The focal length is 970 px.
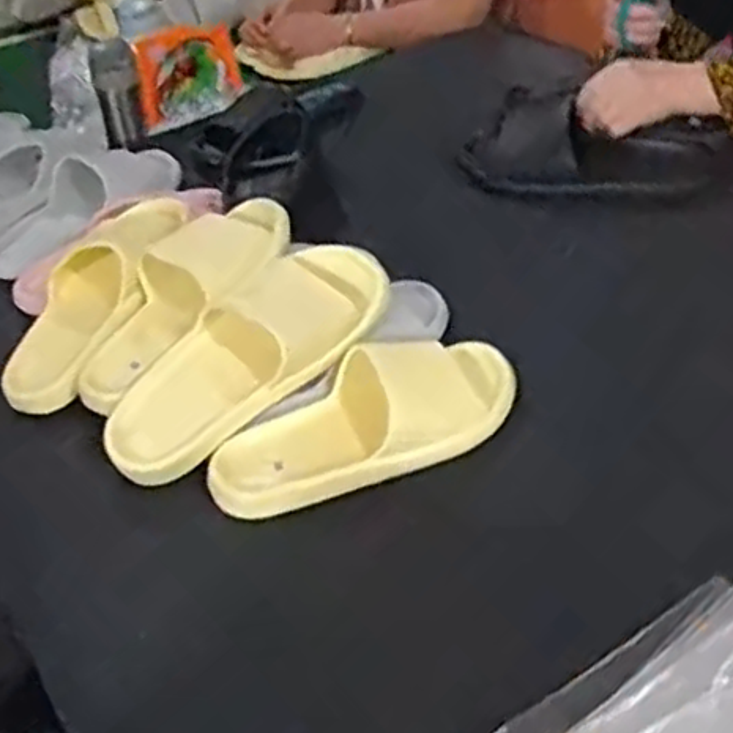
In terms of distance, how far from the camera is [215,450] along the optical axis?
0.751 m

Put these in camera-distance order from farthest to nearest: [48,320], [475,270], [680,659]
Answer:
[475,270] → [48,320] → [680,659]

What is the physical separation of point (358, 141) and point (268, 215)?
0.332m

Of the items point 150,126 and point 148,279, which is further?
point 150,126

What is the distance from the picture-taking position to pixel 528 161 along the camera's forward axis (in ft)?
3.641

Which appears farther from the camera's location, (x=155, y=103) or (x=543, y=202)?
(x=155, y=103)

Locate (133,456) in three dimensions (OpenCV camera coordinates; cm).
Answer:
(-17.9, 6.8, 74.7)

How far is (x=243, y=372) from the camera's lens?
2.509 ft

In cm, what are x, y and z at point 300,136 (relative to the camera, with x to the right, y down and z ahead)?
(-8.4, -29.1, 120.3)

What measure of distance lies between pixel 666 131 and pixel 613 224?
132mm

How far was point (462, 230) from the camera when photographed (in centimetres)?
111.2

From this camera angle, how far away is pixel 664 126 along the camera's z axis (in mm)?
1095

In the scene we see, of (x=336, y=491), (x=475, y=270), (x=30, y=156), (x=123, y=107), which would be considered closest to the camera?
(x=336, y=491)

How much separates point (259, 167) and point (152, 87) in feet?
1.124

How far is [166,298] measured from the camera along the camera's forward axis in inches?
33.61

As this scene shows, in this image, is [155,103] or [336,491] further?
[155,103]

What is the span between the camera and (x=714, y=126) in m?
1.075

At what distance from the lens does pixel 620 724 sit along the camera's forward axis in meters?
0.528

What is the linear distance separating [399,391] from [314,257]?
0.477ft

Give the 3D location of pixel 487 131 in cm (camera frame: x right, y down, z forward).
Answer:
(14.4, -27.9, 113.1)

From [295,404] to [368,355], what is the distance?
0.239 ft

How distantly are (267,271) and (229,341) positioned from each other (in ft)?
0.220

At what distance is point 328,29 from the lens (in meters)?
1.904
